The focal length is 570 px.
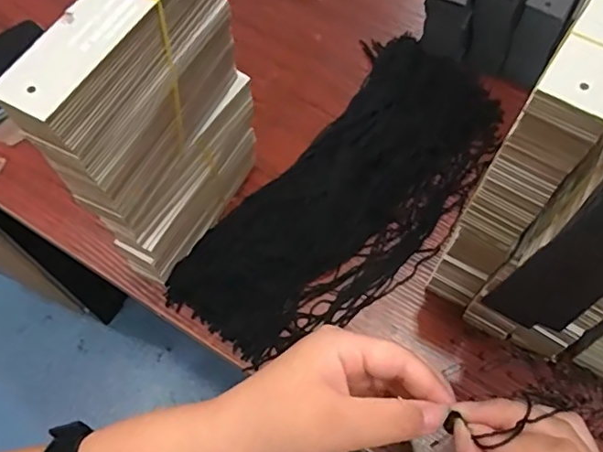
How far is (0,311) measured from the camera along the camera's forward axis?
1.18 meters

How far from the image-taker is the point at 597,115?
23.1 centimetres

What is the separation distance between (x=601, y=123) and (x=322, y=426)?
0.589 ft

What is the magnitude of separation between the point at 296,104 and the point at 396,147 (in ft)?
0.37

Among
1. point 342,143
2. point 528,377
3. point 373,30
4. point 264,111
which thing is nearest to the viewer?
point 528,377

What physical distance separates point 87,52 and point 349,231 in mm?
224

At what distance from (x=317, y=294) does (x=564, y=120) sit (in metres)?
0.23

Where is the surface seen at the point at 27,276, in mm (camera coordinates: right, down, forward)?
(-600, 114, 1281)

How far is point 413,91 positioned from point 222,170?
174mm

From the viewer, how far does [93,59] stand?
0.861ft

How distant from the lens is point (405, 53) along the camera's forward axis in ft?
1.66

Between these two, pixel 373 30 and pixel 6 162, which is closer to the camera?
pixel 6 162

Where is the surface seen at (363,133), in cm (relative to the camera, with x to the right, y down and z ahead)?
(4.9, -7.2, 45.9)

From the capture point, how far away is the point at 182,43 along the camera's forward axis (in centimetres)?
31.1

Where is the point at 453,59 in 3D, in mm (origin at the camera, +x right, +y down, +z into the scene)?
(129, -140, 494)

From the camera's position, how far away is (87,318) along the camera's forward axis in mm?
1153

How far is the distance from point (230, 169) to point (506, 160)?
213 mm

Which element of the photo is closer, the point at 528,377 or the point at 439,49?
the point at 528,377

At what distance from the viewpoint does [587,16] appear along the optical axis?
25.6cm

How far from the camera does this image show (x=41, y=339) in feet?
3.77

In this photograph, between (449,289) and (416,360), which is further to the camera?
(449,289)

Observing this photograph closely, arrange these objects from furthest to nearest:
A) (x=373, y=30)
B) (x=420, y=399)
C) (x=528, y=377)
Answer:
(x=373, y=30), (x=528, y=377), (x=420, y=399)

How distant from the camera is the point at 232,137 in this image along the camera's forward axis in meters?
0.41
